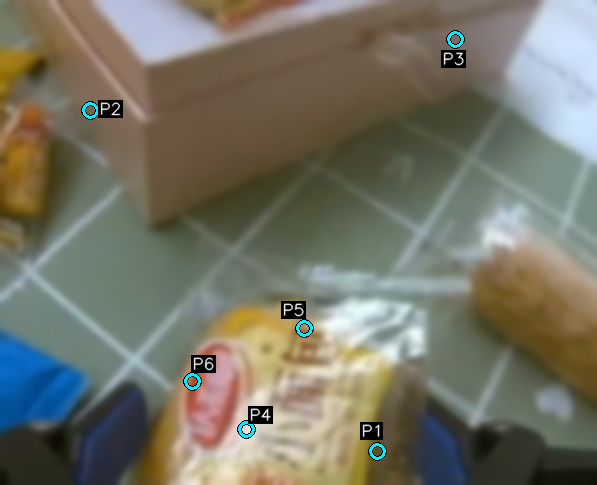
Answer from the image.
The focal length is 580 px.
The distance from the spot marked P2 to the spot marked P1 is 0.148 m.
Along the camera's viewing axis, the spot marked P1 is 0.126 m out.
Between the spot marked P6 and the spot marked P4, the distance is 0.017 m.
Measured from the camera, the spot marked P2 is 0.195 m away.
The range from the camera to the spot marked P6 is 0.132 m.
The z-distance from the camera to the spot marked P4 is 0.125 m.
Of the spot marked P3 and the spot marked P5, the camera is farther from the spot marked P3.
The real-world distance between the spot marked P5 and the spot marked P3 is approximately 0.143 m.
